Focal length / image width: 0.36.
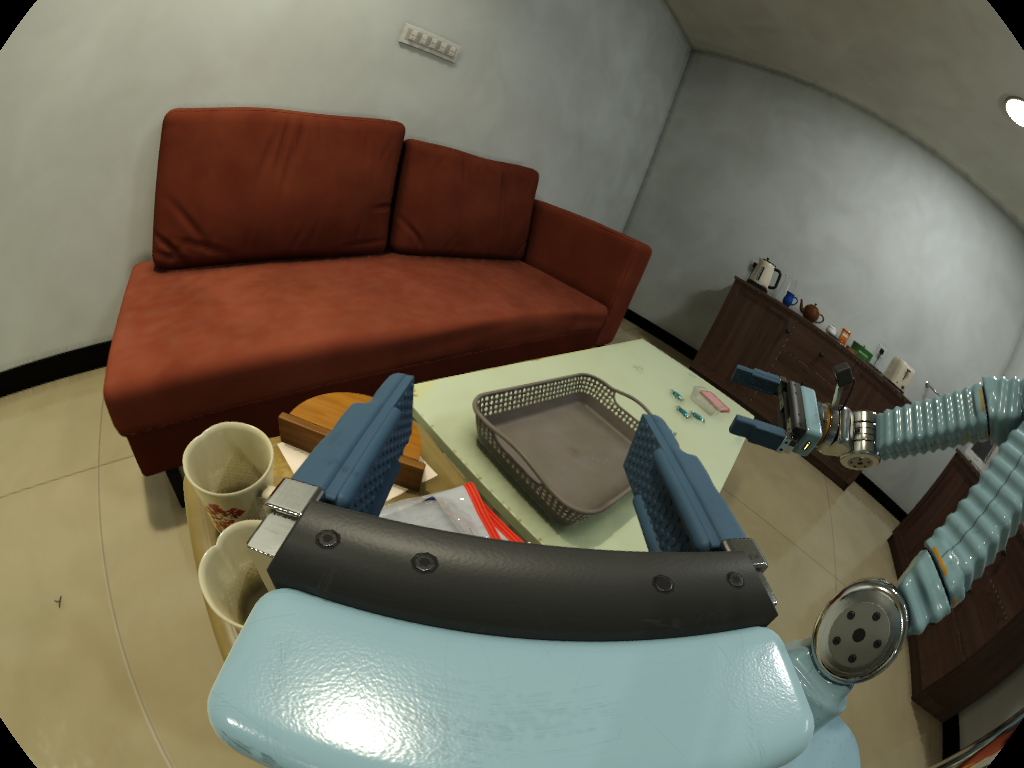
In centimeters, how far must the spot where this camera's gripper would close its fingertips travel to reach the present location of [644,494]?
5.6

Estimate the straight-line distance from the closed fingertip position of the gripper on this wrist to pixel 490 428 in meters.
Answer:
0.444

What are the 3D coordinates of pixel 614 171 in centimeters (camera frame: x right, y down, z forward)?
(79.2, -164.1, 244.6)

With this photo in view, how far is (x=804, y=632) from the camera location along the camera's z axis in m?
0.800

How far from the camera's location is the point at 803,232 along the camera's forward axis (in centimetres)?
204.5

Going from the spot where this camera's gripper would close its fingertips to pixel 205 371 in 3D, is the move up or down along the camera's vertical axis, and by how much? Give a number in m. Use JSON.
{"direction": "up", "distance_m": 0.041}

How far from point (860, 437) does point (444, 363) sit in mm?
1015

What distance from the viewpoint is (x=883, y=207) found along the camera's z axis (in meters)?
1.515

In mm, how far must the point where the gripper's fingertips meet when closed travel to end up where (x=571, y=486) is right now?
528

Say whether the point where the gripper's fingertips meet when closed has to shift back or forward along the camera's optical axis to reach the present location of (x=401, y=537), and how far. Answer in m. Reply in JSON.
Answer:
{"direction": "back", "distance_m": 0.093}

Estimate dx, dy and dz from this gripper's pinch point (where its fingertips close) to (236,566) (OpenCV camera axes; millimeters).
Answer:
(-234, 134, 66)

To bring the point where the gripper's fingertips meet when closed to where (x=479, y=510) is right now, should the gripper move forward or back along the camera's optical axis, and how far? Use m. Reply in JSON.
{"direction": "forward", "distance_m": 0.273}

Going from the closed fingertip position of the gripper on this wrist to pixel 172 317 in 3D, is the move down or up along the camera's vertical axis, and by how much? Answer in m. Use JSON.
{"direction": "up", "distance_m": 0.173}

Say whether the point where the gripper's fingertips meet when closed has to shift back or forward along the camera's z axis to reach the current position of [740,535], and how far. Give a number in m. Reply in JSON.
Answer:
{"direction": "back", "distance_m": 0.069}

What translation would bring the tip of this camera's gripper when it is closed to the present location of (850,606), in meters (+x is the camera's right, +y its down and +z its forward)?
(0.333, 0.206, 0.054)

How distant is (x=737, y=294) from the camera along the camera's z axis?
85.12 inches

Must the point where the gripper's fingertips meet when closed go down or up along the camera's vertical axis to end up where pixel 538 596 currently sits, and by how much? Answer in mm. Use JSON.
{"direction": "down", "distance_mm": 18}

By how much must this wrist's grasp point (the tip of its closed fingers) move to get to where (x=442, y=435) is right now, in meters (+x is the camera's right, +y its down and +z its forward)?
(-0.131, 0.076, 0.499)

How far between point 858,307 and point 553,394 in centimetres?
281.3

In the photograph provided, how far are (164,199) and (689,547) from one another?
1331 mm
